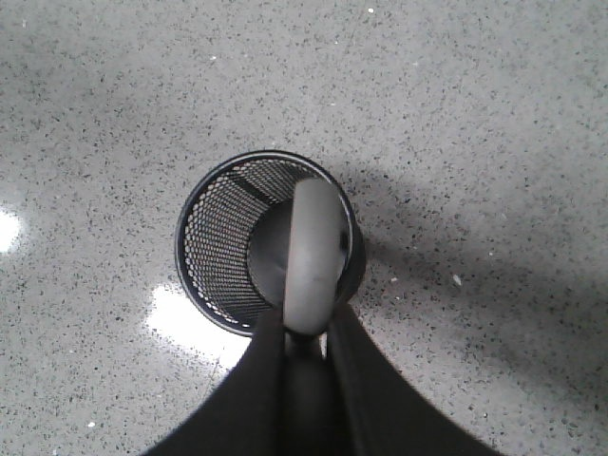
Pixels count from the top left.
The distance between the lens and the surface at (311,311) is 97 mm.
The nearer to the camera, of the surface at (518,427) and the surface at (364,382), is the surface at (364,382).
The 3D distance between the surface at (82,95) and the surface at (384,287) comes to 275 mm.
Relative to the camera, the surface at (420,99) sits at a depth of 313 mm.
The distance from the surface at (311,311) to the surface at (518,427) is 231 mm.
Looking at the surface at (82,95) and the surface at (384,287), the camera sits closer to the surface at (384,287).
